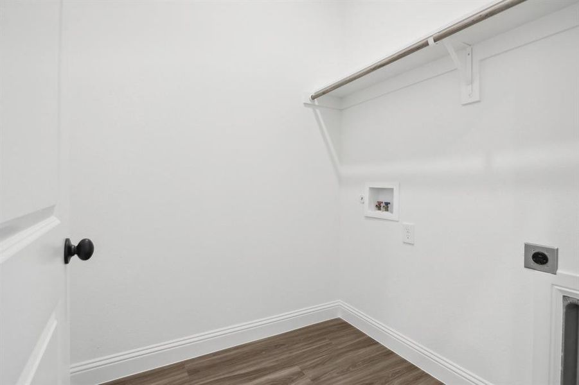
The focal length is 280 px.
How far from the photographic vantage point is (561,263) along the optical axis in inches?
43.4

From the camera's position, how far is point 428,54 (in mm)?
1489

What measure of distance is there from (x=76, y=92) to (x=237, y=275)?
137 centimetres

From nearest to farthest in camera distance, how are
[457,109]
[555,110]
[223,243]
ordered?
[555,110] → [457,109] → [223,243]

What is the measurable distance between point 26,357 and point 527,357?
65.2 inches

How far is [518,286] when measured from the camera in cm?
123

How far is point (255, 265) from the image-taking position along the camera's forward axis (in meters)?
1.94

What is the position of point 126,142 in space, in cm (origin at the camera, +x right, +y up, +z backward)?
(-90, 28, -156)

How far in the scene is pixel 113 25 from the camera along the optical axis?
1520mm

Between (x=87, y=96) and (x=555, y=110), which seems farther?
(x=87, y=96)

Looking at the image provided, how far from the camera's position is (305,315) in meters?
2.11

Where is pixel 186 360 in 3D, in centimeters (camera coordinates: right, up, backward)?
(-62, -102, -171)

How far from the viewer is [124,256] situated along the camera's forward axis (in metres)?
1.56

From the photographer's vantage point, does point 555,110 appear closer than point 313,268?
Yes

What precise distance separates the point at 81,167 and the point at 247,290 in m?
1.21

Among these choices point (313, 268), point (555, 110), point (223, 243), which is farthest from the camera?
point (313, 268)

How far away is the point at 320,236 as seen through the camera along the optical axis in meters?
2.20

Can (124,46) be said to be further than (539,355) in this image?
Yes

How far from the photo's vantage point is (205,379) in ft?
5.07

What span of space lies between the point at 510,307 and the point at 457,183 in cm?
60

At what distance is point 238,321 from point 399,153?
151cm

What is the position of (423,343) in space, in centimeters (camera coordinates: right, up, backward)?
(77, -87, -163)

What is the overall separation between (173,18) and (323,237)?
1.76 m
